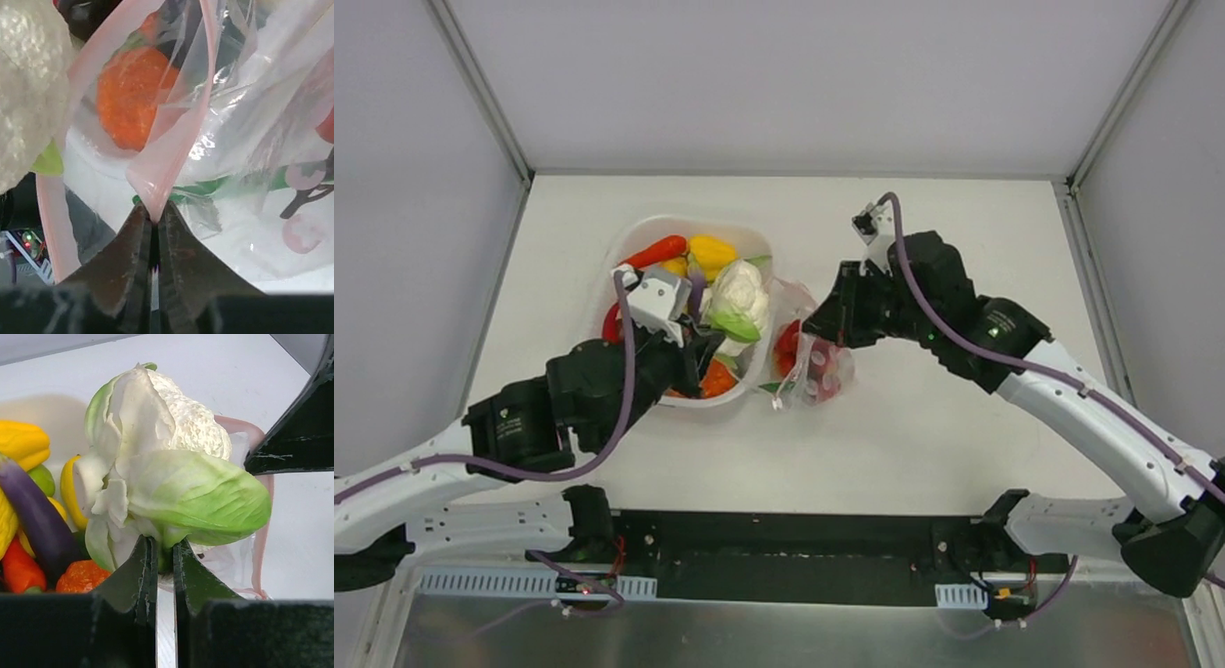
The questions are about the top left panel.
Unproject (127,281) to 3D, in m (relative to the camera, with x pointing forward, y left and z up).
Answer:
(0.081, 0.008, -0.021)

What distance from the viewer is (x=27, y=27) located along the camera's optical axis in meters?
0.138

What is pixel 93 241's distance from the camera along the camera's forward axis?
52.9 cm

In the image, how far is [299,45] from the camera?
0.225m

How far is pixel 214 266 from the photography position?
89 mm

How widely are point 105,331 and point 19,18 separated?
0.121 m

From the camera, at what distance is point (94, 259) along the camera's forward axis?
9.3 centimetres

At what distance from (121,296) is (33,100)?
9.5cm

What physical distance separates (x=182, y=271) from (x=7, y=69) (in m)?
0.091

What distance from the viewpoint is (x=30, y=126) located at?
5.87 inches

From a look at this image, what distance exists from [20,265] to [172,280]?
1.869 feet

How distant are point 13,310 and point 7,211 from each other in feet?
1.875

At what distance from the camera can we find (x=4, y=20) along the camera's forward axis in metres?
0.135

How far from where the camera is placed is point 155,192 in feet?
0.452

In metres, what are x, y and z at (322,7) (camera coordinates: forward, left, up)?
(0.233, -0.082, 0.085)

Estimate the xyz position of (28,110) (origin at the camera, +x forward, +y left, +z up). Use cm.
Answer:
(14.7, 4.8, 1.9)

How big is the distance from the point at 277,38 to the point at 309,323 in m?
0.208

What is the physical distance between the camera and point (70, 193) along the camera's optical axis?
553mm
